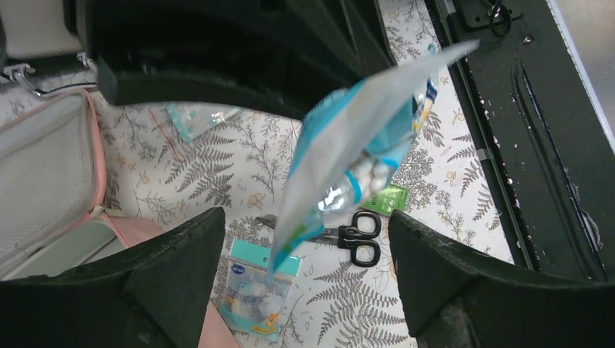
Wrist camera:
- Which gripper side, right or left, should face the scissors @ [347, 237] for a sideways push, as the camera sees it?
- Right.
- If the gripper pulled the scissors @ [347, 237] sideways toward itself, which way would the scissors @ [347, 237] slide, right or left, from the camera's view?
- Left.
